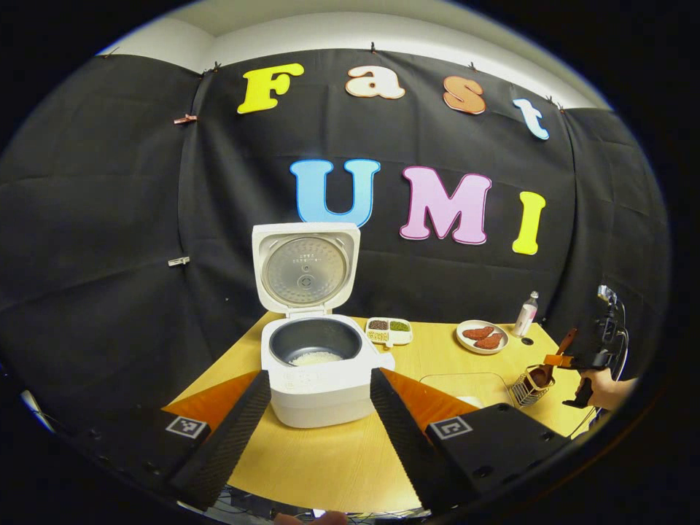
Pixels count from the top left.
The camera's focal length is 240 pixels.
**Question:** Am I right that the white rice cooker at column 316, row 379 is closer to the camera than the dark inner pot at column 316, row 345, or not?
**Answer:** yep

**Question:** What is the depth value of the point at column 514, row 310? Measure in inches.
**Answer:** Roughly 30.4 inches.

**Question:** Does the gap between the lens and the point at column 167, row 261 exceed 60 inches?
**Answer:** nope

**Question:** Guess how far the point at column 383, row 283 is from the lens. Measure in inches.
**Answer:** 34.4 inches from the camera.

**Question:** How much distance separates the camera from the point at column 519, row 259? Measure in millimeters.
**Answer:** Estimated at 731 millimeters.

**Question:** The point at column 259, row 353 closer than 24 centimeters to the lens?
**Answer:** nope

